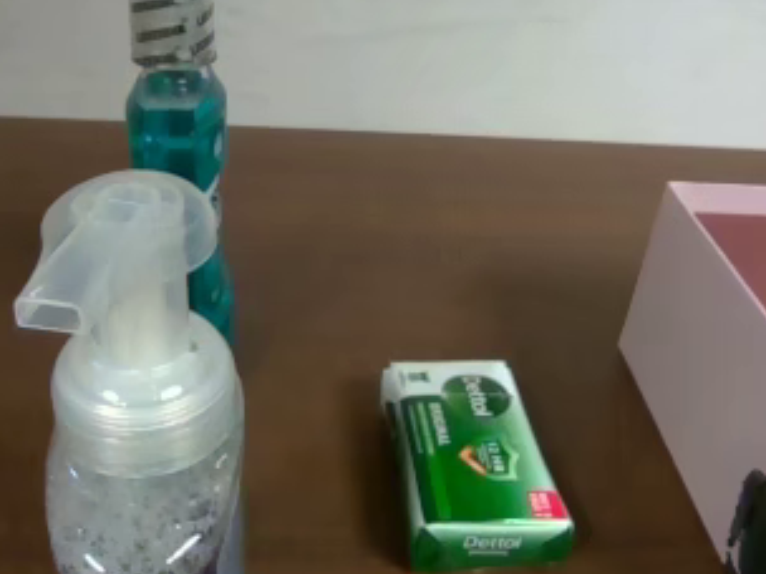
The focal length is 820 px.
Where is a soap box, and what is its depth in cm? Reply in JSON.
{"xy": [487, 514], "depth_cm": 28.4}
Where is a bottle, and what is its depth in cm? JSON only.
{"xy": [144, 451], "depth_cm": 16.5}
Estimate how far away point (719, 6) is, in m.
0.59
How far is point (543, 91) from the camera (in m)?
0.63
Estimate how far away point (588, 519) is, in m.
0.32
